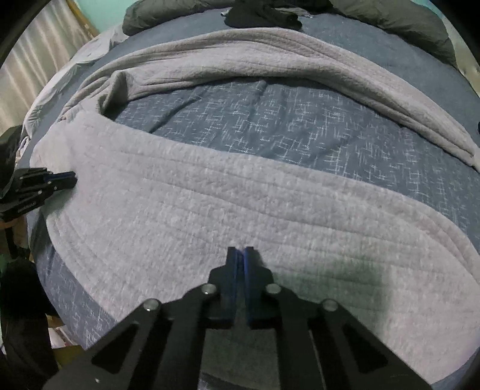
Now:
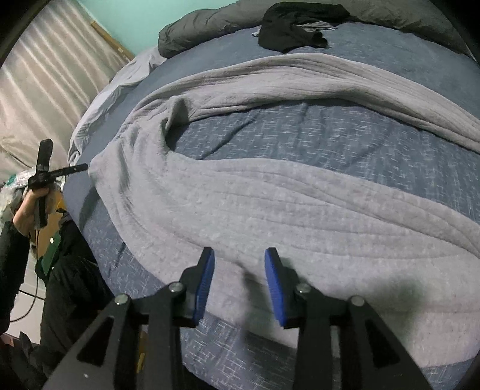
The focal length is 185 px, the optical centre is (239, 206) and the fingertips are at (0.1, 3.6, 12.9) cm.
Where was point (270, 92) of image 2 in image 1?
[222, 65]
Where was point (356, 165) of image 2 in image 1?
[324, 160]
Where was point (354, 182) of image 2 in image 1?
[324, 174]
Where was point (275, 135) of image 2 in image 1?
[221, 116]
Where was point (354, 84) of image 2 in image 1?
[328, 64]
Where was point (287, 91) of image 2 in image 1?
[243, 65]
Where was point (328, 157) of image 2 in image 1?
[286, 148]
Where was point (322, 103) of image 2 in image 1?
[285, 82]
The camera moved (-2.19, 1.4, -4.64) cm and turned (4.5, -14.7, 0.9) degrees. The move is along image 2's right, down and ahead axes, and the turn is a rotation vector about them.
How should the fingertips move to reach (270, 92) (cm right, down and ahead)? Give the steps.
Same point in image 1: (222, 65)
Lens distortion: too large to triangulate
Estimated depth ≈ 24.2 cm
Right of the camera ≈ 4.7 cm
Down from the camera ≈ -17.5 cm
Offset = (right, down, depth) - fingertips = (4.7, -17.5, 24.2) - (0.1, 3.6, 12.9) = (4.6, -21.1, 11.3) cm
Between the fingers? no
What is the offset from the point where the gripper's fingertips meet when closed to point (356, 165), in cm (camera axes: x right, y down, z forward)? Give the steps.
Same point in image 1: (324, 160)
Lens distortion: too large to triangulate
Estimated depth ≈ 16.8 cm
Right of the camera ≈ 12.6 cm
Down from the camera ≈ -4.4 cm
Offset = (right, down, depth) - fingertips = (12.6, -4.4, 16.8) - (0.1, 3.6, 12.9) = (12.5, -8.0, 3.9) cm
Between the fingers? no
